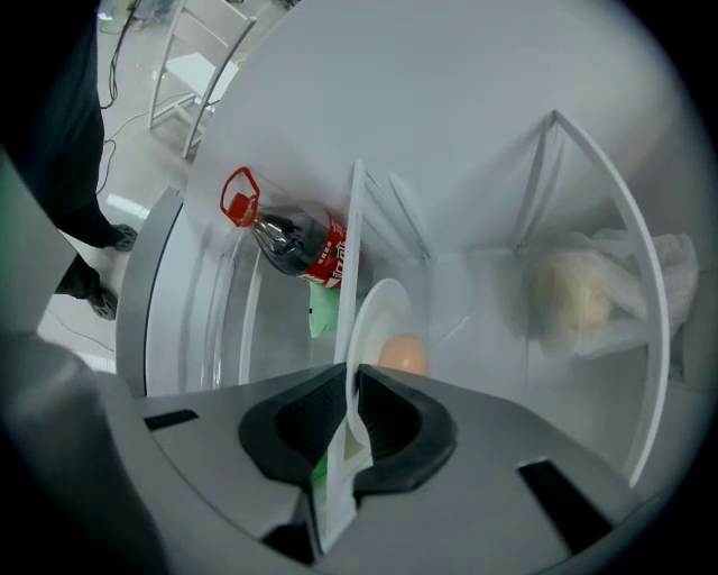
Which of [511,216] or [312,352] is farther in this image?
[312,352]

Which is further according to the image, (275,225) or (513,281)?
(513,281)

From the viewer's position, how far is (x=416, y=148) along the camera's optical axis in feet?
0.451

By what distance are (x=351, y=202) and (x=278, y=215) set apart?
0.348 ft

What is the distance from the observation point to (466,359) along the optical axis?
0.947 ft

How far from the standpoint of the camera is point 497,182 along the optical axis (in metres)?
0.152

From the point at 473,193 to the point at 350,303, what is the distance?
210 mm

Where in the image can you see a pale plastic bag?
(586, 295)

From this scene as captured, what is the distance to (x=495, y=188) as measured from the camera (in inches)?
6.33

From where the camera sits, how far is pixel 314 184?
192mm

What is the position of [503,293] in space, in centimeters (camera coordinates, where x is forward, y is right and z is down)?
(28.0, 28.7, 1.8)

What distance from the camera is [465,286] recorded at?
0.323m

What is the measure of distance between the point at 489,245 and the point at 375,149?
0.951 feet

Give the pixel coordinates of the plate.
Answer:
(381, 307)

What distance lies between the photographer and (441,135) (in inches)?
4.65

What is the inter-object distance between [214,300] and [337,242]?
258mm

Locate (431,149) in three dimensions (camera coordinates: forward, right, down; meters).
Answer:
(0.136, 0.072, -0.135)

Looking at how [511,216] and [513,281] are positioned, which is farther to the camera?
[513,281]

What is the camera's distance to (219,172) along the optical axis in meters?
0.159
